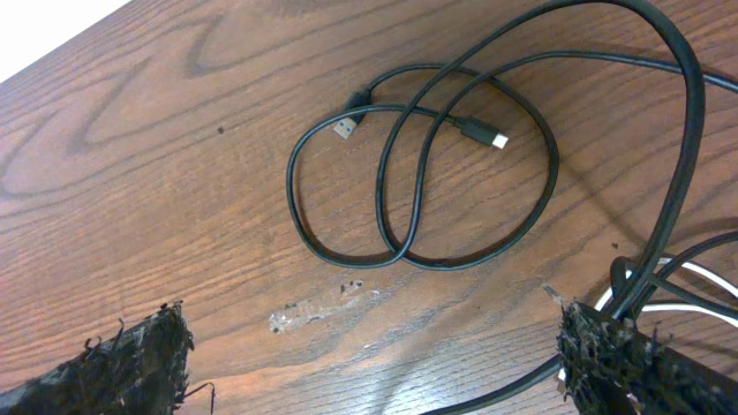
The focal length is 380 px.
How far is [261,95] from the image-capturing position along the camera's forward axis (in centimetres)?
28.1

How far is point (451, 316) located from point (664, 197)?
13.2 centimetres

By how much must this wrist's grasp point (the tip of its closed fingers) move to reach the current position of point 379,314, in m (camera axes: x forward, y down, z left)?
(0.142, 0.034, -0.009)

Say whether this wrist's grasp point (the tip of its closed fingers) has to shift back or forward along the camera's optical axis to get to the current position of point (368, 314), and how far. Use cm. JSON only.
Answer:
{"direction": "forward", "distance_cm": 14.4}

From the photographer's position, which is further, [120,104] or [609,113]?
[120,104]

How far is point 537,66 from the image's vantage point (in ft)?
0.735

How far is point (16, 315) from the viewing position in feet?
1.097

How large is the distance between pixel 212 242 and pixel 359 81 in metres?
0.160

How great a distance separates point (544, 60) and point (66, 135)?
0.401 metres

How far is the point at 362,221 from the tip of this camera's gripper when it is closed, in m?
0.154

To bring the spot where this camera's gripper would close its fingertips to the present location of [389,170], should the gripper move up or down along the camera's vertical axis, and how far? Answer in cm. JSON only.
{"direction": "up", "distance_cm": 5.8}

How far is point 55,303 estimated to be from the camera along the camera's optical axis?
322mm

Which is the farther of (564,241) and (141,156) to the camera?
(141,156)

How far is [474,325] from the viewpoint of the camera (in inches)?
8.65

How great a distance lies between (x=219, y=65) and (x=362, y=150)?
0.143 metres

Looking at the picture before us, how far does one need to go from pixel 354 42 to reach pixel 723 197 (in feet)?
0.765

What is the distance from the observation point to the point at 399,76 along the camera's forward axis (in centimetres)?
25.0

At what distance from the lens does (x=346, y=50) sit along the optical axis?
26.4 cm

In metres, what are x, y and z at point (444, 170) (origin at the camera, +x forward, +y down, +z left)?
(0.234, -0.022, -0.049)

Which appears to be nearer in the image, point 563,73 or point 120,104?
point 563,73

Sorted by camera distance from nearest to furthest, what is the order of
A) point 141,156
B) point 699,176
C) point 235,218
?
point 699,176, point 235,218, point 141,156

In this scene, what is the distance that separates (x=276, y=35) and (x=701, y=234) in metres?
0.296

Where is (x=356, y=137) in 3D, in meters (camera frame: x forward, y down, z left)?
(0.255, -0.046, 0.006)

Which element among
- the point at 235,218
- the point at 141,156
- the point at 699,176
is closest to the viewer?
the point at 699,176

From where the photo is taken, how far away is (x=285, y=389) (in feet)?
0.824

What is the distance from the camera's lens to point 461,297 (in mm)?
223

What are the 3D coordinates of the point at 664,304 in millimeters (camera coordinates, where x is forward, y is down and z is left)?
(191, 51, -154)
